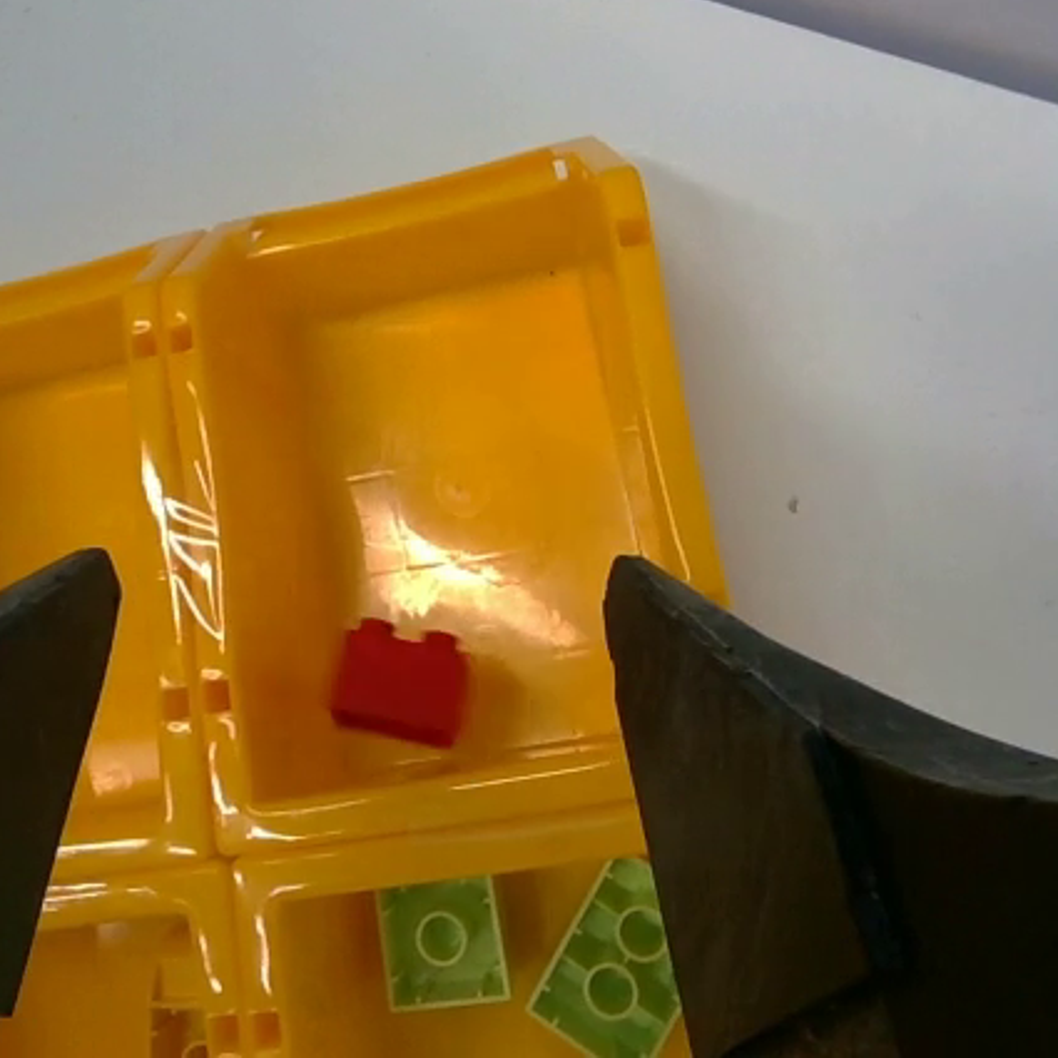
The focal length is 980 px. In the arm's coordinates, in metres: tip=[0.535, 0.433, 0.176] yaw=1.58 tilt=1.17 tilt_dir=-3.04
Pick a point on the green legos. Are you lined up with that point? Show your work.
Green legos: pixel (446, 942)
Going straight down, the gripper lands at: (482, 654)
Gap right in the image ≈ -0.008 m
Gap up in the image ≈ -0.073 m
Image right, in the arm's axes = (cos(yaw), sin(yaw)) = (cos(1.58), sin(1.58)) = (-0.009, 1.000)
Image up, in the arm's axes = (-sin(yaw), cos(yaw)) = (-1.000, -0.009)
Move = gap right × image right + gap up × image up = -0.008 × (-0.009, 1.000) + (-0.073) × (-1.000, -0.009) = (0.073, -0.007) m
Target = tip + move = (0.535, 0.433) + (0.073, -0.007) = (0.608, 0.426) m
Length of the move = √(0.073² + (-0.007)²) = 0.073 m
Lined up (within 0.02 m)? 0.073 ≥ 0.02, so no
